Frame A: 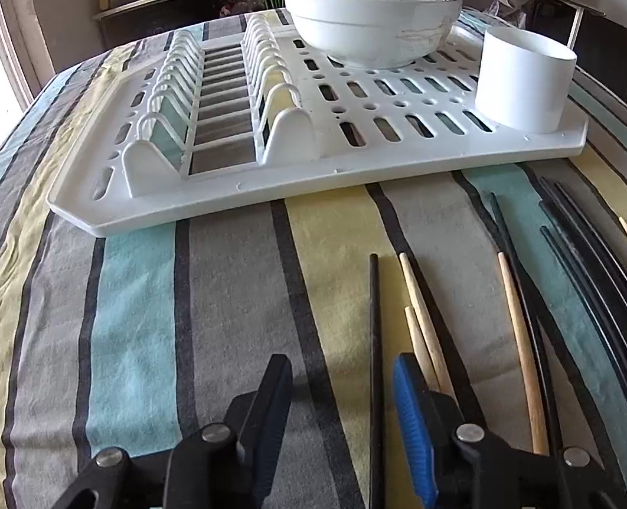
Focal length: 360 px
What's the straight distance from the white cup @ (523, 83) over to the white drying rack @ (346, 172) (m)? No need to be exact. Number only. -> 0.14
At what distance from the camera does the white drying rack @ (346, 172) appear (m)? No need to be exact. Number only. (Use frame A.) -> 0.18
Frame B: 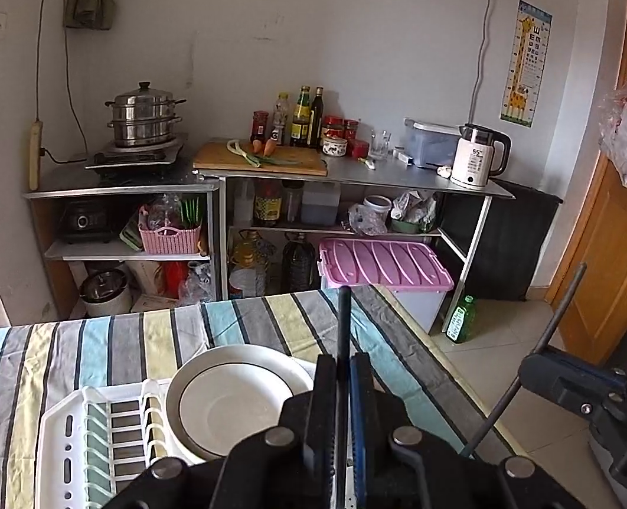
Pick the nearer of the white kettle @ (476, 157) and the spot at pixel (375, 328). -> spot at pixel (375, 328)
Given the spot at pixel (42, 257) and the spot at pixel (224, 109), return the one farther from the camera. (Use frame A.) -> spot at pixel (224, 109)
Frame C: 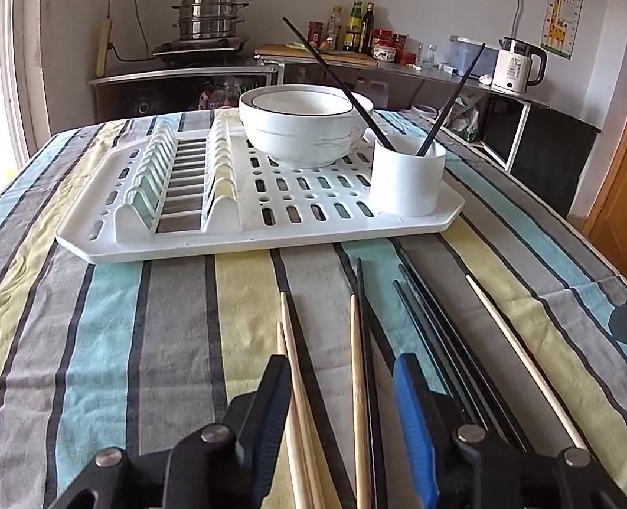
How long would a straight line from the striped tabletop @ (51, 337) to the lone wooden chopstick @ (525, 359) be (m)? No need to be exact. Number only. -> 0.33
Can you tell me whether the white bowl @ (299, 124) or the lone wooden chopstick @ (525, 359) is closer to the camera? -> lone wooden chopstick
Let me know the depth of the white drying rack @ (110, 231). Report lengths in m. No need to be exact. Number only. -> 0.28
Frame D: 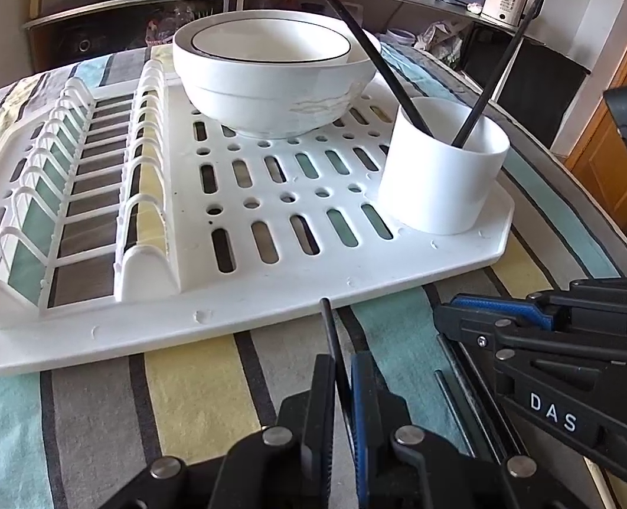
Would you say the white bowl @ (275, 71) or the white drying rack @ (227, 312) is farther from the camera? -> white bowl
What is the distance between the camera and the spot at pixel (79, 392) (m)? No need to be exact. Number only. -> 0.13
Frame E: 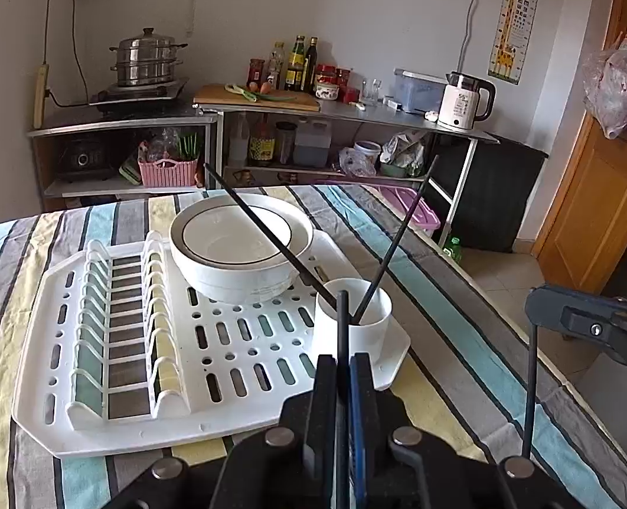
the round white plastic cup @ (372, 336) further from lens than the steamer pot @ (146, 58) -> no
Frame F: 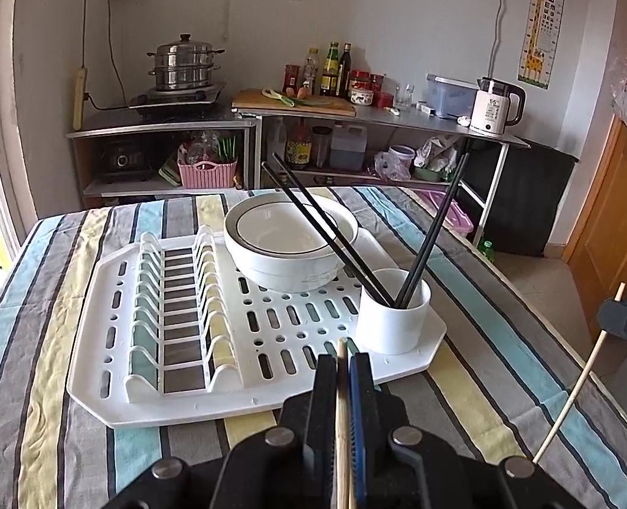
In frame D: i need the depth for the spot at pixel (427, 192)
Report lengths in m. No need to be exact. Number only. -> 0.19
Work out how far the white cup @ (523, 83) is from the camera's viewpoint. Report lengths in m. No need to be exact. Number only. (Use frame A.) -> 0.18
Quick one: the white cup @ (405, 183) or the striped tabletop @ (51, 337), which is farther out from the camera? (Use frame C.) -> white cup
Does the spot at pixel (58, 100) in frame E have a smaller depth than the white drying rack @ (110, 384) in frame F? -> no
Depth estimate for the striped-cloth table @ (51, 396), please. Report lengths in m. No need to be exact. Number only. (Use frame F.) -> 0.27
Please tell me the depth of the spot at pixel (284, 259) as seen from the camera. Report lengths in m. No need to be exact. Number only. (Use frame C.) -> 0.28
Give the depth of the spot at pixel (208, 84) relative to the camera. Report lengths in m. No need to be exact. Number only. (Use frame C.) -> 1.28
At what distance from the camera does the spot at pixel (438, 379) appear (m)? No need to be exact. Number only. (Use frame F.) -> 0.34
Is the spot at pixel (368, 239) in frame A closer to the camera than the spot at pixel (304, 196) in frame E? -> yes
